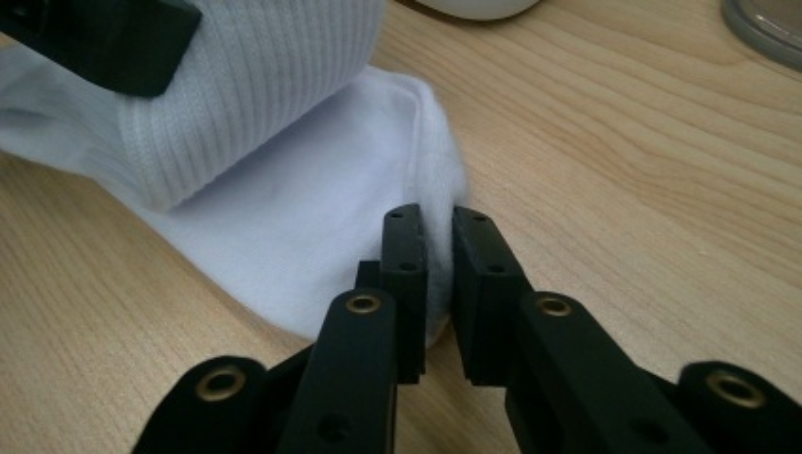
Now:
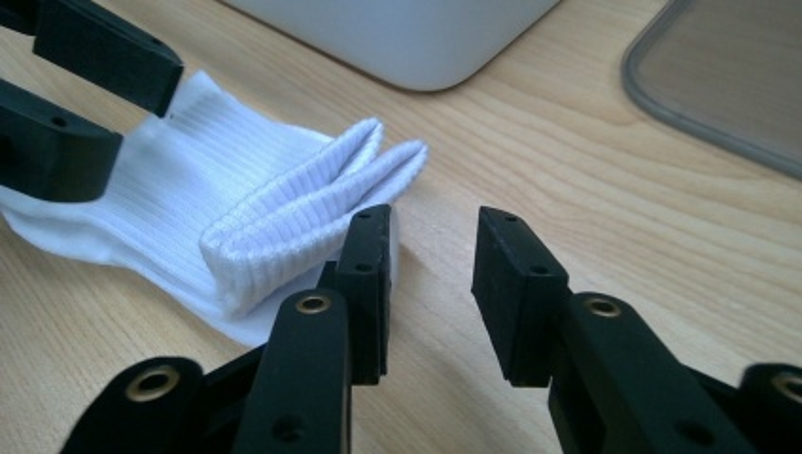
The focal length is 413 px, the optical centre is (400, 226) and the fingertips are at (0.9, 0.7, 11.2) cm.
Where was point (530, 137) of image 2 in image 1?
[611, 77]
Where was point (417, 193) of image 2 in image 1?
[475, 142]
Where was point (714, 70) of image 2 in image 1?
out of view
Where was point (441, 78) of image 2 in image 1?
[497, 7]
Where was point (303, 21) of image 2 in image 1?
out of view
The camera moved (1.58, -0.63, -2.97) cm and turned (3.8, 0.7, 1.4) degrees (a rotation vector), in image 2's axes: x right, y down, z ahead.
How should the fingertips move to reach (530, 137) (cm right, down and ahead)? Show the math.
Same point in image 1: (611, 77)
Lens distortion: small
Corrected for the turn = (611, 77) rotated by (-3.8, -0.7, -1.4) degrees = (597, 103)
Disparity in x = 597 - 530 = 67 px
Pixels from centre = 597 - 400 = 197 px
Depth = (focal length * move right - pixels from centre * move ahead) / disparity = (413 * 1.58 - 197 * (-2.97)) / 67 = (652.54 - (-585.09)) / 67 = 1237.63 / 67 = 18.5 cm
Right of the camera = (x - centre x) * depth / focal length = (530 - 400) * 18.5 / 413 = 5.8 cm
Down from the camera = (y - centre y) * depth / focal length = (137 - 226) * 18.5 / 413 = -4.0 cm
Offset = (right, down, depth) - fingertips = (5.8, -4.0, 18.5) - (0.9, 0.7, 11.2) = (4.9, -4.7, 7.3) cm
Would the fingertips close on that exact spot? no
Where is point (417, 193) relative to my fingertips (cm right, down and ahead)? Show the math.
Same point in image 1: (475, 142)
Lens distortion: small
Corrected for the turn = (475, 142) rotated by (-3.8, -0.7, -1.4) degrees = (467, 169)
Disparity in x = 467 - 417 = 50 px
Pixels from centre = 467 - 400 = 67 px
Depth = (focal length * move right - pixels from centre * move ahead) / disparity = (413 * 1.58 - 67 * (-2.97)) / 50 = (652.54 - (-198.99)) / 50 = 851.53 / 50 = 17.0 cm
Right of the camera = (x - centre x) * depth / focal length = (417 - 400) * 17.0 / 413 = 0.7 cm
Down from the camera = (y - centre y) * depth / focal length = (193 - 226) * 17.0 / 413 = -1.4 cm
Offset = (right, down, depth) - fingertips = (0.7, -1.4, 17.0) - (0.9, 0.7, 11.2) = (-0.2, -2.1, 5.8) cm
Would the fingertips close on that exact spot? no
